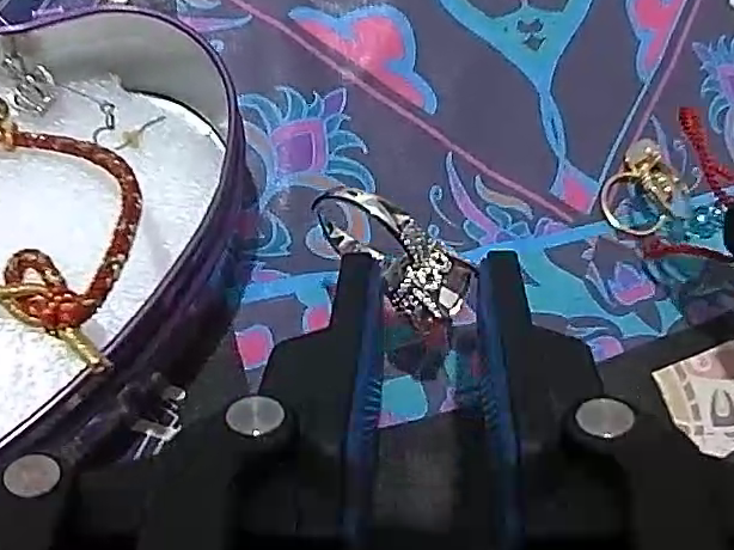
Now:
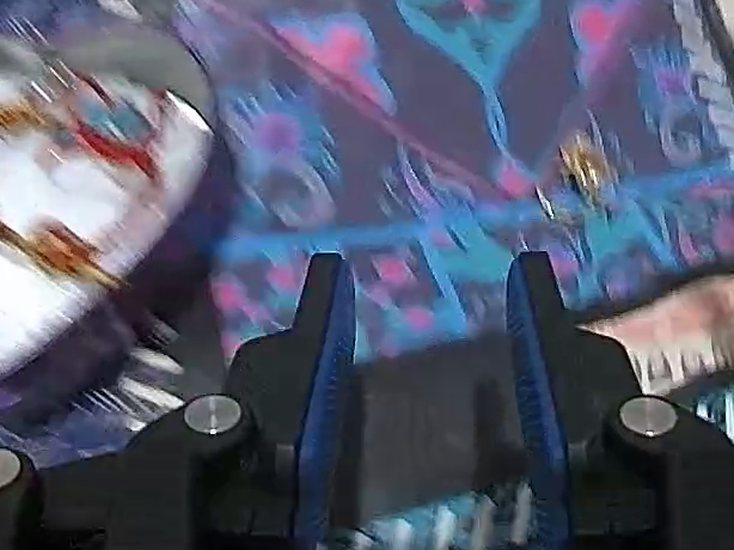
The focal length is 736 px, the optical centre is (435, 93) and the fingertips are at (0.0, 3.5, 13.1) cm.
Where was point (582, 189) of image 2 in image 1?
[652, 203]
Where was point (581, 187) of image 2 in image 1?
[651, 201]
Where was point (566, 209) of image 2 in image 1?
[636, 227]
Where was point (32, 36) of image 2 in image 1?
[0, 28]
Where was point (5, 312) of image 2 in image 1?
out of view
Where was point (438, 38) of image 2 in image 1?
[483, 29]
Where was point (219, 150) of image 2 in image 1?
[236, 168]
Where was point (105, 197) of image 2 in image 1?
[94, 232]
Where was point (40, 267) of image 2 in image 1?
[15, 323]
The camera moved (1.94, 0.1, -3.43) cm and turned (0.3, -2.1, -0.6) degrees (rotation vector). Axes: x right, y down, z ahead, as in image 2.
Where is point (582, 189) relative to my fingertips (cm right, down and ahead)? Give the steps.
Match in image 1: (652, 203)
Lens distortion: small
Corrected for the turn = (652, 203) rotated by (-0.3, 2.1, 0.6) degrees = (681, 211)
Shift in x = 681 - 582 = 99 px
Pixels from centre = 681 - 435 = 246 px
Depth = (focal length · move right - pixels from centre · move ahead) / shift = (736 · 1.94 - 246 · (-3.43)) / 99 = (1427.84 - (-843.78)) / 99 = 2271.62 / 99 = 22.9 cm
Right of the camera = (x - centre x) · depth / focal length = (582 - 435) · 22.9 / 736 = 4.6 cm
Down from the camera = (y - centre y) · depth / focal length = (189 - 93) · 22.9 / 736 = 3.0 cm
From the fingertips = (right, down, depth) - fingertips = (4.6, 3.0, 22.9) - (0.0, 3.5, 13.1) = (4.6, -0.5, 9.8) cm
Between the fingers? no
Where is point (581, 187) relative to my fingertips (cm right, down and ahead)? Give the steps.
Match in image 1: (651, 201)
Lens distortion: small
Corrected for the turn = (651, 201) rotated by (-0.3, 2.1, 0.6) degrees = (680, 209)
Shift in x = 680 - 581 = 99 px
Pixels from centre = 680 - 435 = 245 px
Depth = (focal length · move right - pixels from centre · move ahead) / shift = (736 · 1.94 - 245 · (-3.43)) / 99 = (1427.84 - (-840.35)) / 99 = 2268.19 / 99 = 22.9 cm
Right of the camera = (x - centre x) · depth / focal length = (581 - 435) · 22.9 / 736 = 4.5 cm
Down from the camera = (y - centre y) · depth / focal length = (187 - 93) · 22.9 / 736 = 2.9 cm
From the fingertips = (right, down, depth) - fingertips = (4.5, 2.9, 22.9) - (0.0, 3.5, 13.1) = (4.5, -0.6, 9.8) cm
Between the fingers? no
